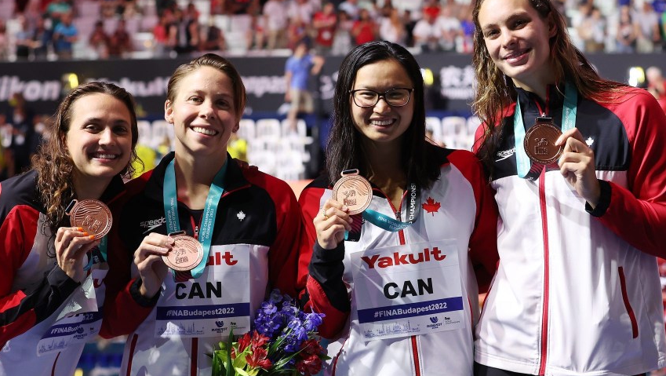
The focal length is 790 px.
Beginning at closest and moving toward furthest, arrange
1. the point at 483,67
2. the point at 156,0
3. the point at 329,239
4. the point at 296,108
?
the point at 329,239, the point at 483,67, the point at 296,108, the point at 156,0

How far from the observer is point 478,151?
268cm

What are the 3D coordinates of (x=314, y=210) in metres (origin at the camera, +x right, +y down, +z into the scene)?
(-0.06, 0.07, 2.53)

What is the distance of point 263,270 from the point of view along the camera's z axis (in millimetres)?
2564

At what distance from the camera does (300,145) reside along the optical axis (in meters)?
13.0

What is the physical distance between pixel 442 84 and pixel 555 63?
1082cm

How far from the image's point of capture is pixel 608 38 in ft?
44.6

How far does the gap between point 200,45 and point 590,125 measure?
12.4 m

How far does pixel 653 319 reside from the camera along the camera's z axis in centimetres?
237

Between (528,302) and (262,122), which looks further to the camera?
(262,122)

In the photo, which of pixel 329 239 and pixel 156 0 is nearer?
pixel 329 239

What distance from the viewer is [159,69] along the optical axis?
44.5 feet

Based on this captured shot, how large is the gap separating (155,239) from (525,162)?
1149 mm

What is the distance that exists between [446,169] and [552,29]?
57cm

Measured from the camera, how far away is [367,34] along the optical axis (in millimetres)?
13985

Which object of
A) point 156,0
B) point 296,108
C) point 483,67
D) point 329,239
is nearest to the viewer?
point 329,239

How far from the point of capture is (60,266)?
92.3 inches

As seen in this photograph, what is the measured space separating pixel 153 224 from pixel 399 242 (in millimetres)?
808

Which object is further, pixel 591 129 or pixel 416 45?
pixel 416 45

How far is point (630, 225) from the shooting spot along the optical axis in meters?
2.25

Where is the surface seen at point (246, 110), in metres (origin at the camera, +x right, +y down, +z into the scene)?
(-1.48, -1.33, 13.44)

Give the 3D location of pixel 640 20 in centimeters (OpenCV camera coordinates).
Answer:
(538, -293, 1406)

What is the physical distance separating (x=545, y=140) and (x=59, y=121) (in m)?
1.58
